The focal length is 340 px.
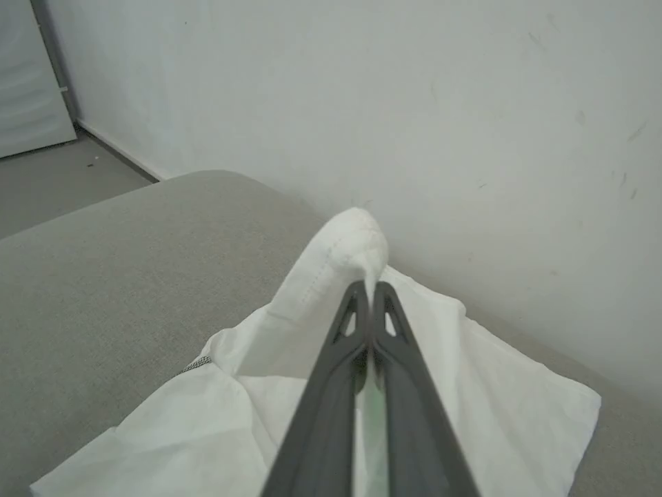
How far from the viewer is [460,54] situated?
0.430 m

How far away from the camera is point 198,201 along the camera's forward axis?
58.2 centimetres

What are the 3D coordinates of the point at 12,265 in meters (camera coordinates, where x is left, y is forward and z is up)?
(0.387, 0.443, -0.020)

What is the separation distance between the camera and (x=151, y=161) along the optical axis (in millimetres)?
1267

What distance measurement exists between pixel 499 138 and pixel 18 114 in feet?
5.998

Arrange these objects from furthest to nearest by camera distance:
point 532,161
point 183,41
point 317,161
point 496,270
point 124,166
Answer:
point 124,166
point 183,41
point 317,161
point 496,270
point 532,161

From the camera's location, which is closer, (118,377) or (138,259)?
(118,377)

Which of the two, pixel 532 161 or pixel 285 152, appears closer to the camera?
pixel 532 161

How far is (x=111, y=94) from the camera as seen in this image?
123.8 centimetres

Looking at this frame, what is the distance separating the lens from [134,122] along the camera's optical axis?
121.0cm

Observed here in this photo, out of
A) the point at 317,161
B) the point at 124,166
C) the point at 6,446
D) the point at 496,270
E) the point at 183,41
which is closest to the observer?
the point at 6,446

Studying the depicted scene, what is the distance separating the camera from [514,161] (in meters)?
0.443

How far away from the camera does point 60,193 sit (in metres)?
1.328

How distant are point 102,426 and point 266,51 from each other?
64.0 cm

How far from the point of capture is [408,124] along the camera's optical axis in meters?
0.528

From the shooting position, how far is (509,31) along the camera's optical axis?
0.380 meters

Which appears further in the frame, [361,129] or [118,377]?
[361,129]

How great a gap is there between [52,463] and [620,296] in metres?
0.650

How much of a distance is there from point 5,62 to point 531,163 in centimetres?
181.3

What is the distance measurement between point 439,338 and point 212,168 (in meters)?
0.840

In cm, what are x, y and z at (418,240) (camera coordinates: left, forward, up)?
(-16.3, 62.1, 1.5)

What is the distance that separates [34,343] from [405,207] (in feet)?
1.719

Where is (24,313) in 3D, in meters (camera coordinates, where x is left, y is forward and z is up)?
(0.330, 0.393, -0.070)
